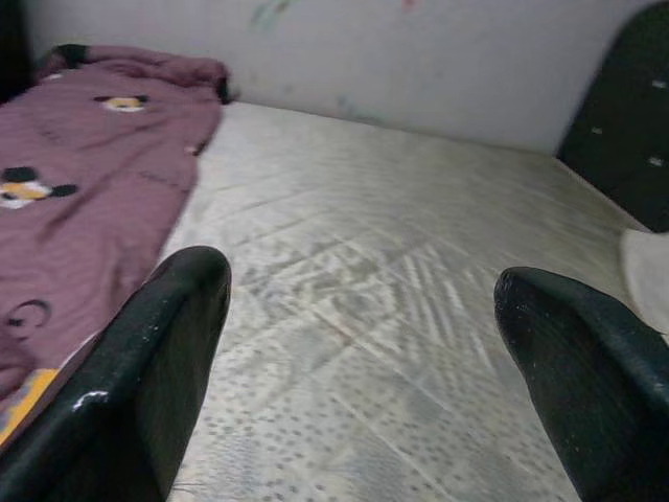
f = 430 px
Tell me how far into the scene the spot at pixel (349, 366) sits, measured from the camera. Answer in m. Somewhere near 0.568 metres.
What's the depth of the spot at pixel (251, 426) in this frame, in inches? 18.6 inches or so.
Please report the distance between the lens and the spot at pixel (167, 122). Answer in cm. About 104.3 centimetres from the camera.
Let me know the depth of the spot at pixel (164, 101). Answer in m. That's 1.139 metres.
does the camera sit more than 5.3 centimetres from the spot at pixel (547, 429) Yes.
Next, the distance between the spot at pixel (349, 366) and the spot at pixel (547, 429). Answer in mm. They're about 500 millimetres apart.
